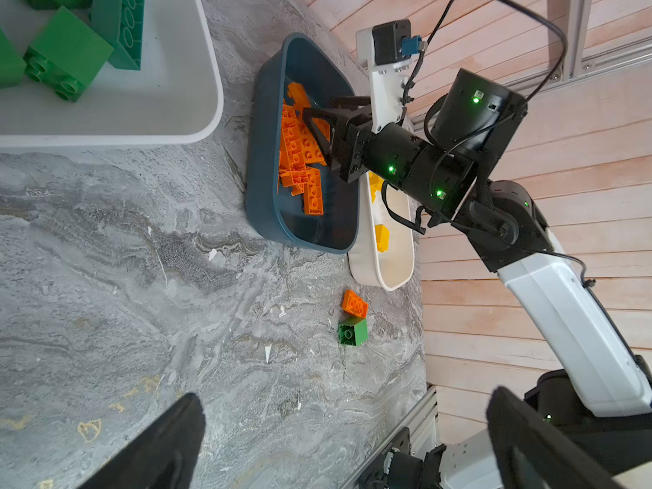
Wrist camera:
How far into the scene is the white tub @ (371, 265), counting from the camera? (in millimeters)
478 millimeters

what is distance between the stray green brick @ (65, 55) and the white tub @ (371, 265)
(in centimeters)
39.7 centimeters

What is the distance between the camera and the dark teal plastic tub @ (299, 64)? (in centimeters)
39.3 centimeters

